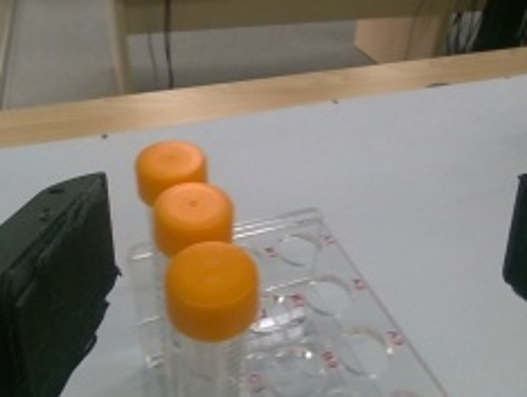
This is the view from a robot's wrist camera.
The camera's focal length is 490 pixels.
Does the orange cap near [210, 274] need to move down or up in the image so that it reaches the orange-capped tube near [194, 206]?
Up

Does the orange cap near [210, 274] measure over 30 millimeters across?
No

